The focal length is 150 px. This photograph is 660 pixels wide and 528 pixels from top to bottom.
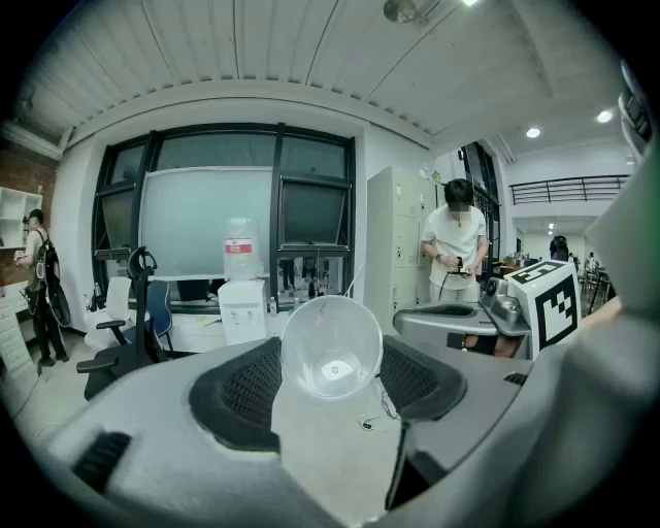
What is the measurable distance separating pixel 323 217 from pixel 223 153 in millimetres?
1474

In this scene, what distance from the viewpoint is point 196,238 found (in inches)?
54.61

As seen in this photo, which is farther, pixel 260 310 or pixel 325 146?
pixel 325 146

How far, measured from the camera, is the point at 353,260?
184.9 centimetres

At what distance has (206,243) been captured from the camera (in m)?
1.433

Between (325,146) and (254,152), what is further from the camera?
(325,146)

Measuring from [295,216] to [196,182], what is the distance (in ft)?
4.014

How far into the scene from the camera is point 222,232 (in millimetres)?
1476

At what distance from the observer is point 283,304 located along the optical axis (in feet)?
5.827

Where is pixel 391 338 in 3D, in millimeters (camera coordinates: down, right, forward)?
(48, 39, 86)

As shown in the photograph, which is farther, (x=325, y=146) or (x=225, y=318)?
(x=325, y=146)

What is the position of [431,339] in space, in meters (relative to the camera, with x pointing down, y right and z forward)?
(0.080, 0.106, 0.131)

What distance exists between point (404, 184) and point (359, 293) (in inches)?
47.31

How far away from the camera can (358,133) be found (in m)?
1.624

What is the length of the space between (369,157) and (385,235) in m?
0.980

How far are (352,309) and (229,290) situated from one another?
106.5cm

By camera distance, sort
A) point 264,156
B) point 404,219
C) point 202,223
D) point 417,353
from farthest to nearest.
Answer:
point 264,156, point 202,223, point 404,219, point 417,353

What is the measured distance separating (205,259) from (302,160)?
1.633 meters

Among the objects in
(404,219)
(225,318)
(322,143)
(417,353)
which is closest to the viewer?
(417,353)

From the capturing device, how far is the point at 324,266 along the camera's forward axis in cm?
210.3

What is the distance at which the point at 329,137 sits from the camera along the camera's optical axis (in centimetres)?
169.9

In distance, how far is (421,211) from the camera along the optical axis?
1275 millimetres

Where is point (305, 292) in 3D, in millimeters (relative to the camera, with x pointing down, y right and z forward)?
(406, -288, 2030)
